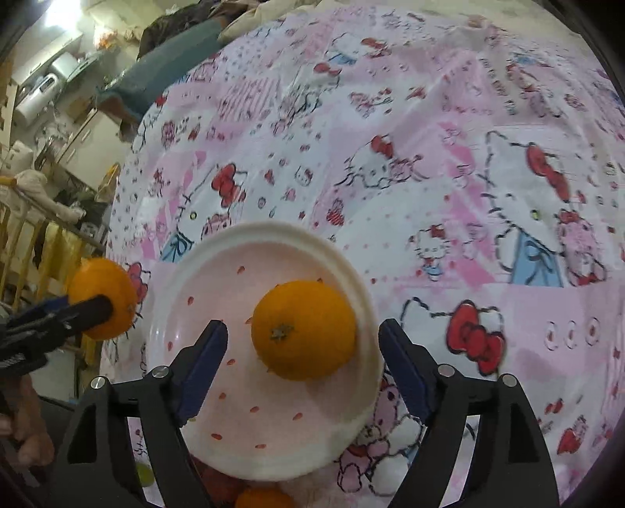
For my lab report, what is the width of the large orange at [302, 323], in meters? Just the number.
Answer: 0.060
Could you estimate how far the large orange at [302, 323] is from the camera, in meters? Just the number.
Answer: 0.120
